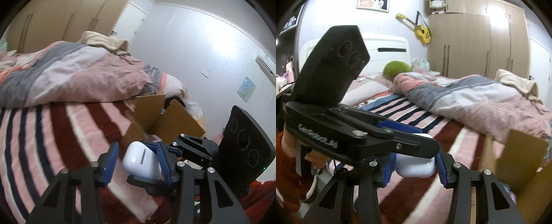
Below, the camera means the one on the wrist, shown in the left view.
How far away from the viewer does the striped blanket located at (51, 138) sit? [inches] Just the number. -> 8.9
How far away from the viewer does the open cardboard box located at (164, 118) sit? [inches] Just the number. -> 14.3
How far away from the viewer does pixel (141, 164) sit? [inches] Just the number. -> 3.9
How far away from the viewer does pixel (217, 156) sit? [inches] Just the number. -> 4.4
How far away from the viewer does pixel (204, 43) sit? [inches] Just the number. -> 54.2
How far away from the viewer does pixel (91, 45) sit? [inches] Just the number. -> 22.5
